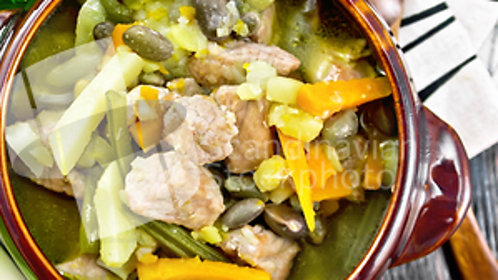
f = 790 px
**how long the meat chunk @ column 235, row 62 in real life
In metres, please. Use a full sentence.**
The physical length of the meat chunk @ column 235, row 62 comes to roughly 0.038m.

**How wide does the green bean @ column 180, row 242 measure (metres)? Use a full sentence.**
For the green bean @ column 180, row 242, the width is 0.009m.

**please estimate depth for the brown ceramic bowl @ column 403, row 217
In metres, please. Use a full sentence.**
Relative to the camera, the brown ceramic bowl @ column 403, row 217 sits at a depth of 0.273m.

